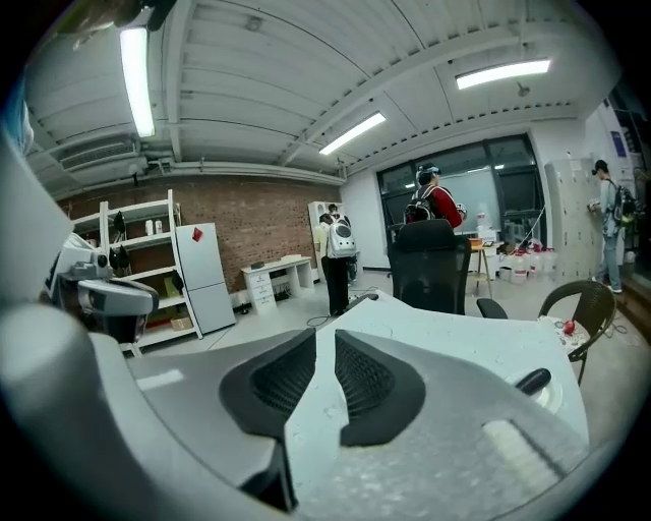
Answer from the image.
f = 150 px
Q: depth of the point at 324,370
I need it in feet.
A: around 1.1 ft
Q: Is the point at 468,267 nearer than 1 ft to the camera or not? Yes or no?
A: no
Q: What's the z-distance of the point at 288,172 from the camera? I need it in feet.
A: around 9.3 ft
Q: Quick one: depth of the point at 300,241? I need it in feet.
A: around 11.2 ft
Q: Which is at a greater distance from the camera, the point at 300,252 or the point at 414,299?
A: the point at 300,252
